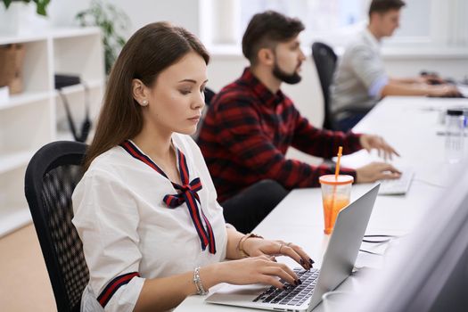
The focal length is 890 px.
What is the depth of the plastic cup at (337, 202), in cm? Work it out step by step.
Edge pixels: (324, 174), (330, 234)
True size ≈ 13.5 cm
Size in the image = √((330 - 324)² + (234 - 174)²) = 60 px
Distance from the camera = focal length · true size / size in the image = 890 · 13.5 / 60 = 200.2 cm
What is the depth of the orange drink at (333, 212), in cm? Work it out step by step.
Edge pixels: (329, 197), (329, 234)
True size ≈ 8.4 cm
Size in the image = 234 - 197 = 37 px
Distance from the camera = focal length · true size / size in the image = 890 · 8.4 / 37 = 202.1 cm
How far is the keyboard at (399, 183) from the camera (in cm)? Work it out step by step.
Edge pixels: (380, 183), (411, 183)
True size ≈ 8.4 cm
Size in the image = 411 - 380 = 31 px
Distance from the camera = focal length · true size / size in the image = 890 · 8.4 / 31 = 241.2 cm
